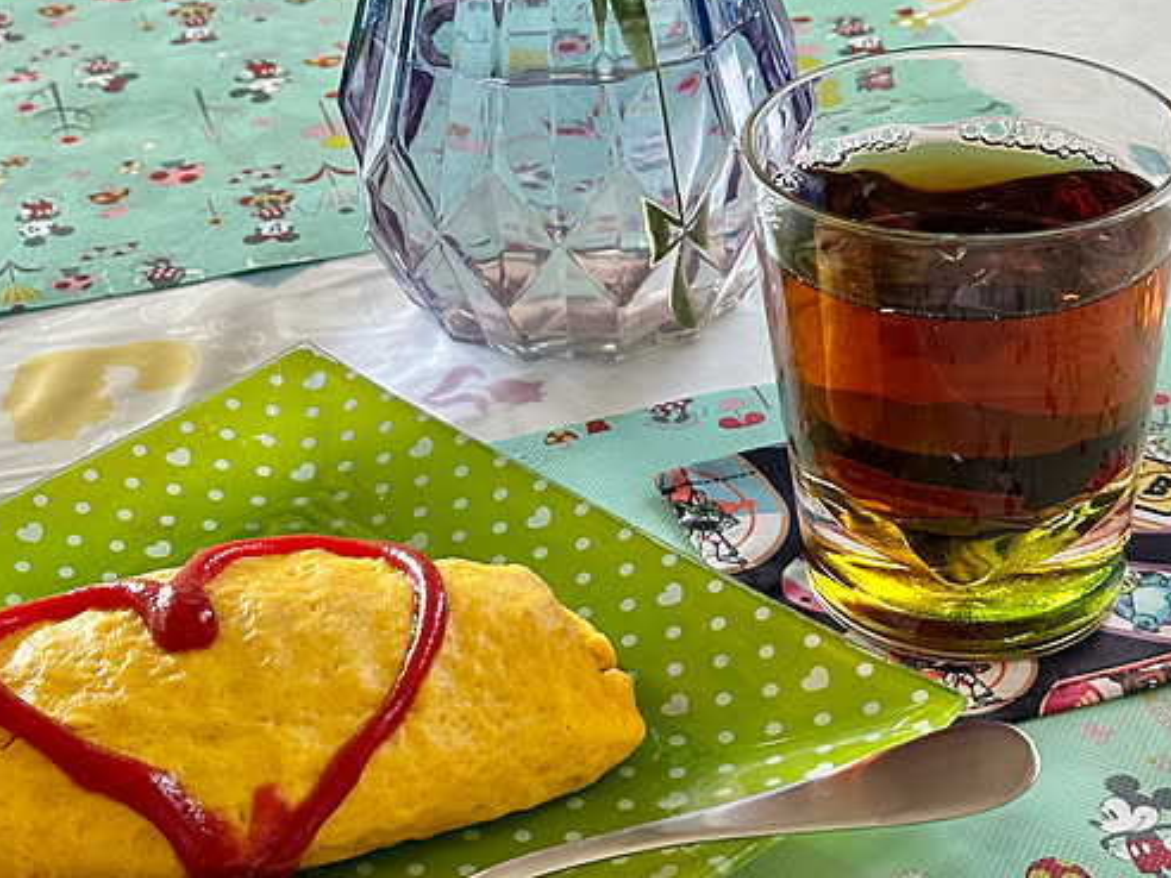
Checking the glass vase at <570, 58> against the dark brown liquid, the farther from the camera turns out to be the glass vase.
Checking pixel <305, 224> against pixel <881, 246>, the farther from the camera turns out to be pixel <305, 224>.
Measured from the camera, the ketchup heart drawing is 0.659 m away.
The 3D distance between the ketchup heart drawing at <196, 631> and pixel <1036, 291> comes to 0.184 m.
From the look of it, pixel <836, 450> is 0.688 m from the camera.
In this image, the depth of pixel <1036, 291> is roughly 0.654 m.
